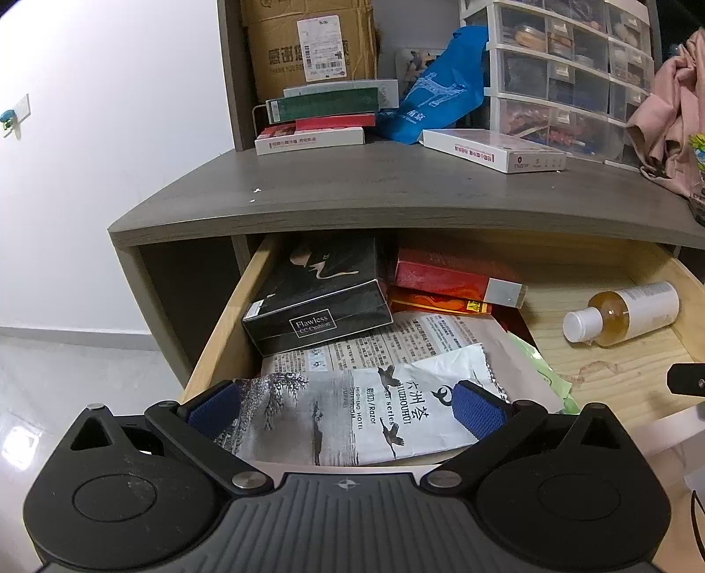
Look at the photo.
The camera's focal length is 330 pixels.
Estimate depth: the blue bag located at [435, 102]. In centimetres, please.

Somewhere near 47.1 cm.

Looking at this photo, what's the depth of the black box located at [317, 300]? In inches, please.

7.7 in, roughly.

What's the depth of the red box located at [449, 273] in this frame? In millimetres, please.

It's roughly 231 mm from the lens.

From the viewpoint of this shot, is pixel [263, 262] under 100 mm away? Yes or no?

no

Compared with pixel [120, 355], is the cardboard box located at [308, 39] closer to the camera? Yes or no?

yes

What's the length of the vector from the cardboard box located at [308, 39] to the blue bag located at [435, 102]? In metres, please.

0.252 m

